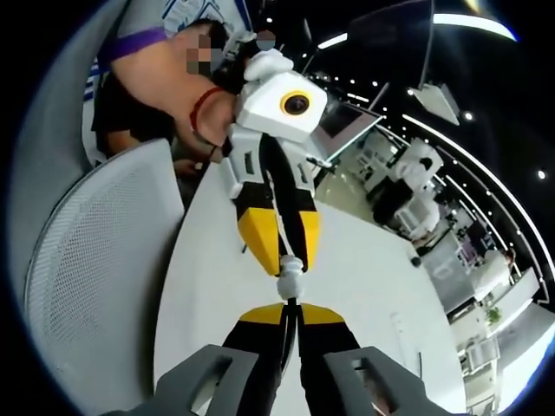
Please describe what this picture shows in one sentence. A wide-angle view shows a black and grey gripper over a white table, facing a white device with black and yellow jaws, with a person seated beside a grey chair on the left and a brightly lit office-like space in the background.
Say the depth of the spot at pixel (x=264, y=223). The depth is 127 mm.
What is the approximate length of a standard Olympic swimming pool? A standard Olympic swimming pool is 50 metres long.
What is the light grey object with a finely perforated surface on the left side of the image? A chair
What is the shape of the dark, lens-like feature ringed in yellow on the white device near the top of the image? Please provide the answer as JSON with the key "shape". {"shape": "round"}
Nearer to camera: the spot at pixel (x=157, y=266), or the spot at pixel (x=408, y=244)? The spot at pixel (x=157, y=266) is closest.
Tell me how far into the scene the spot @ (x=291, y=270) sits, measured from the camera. Close to 119 mm.
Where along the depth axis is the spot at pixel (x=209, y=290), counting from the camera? It's about 265 mm away.
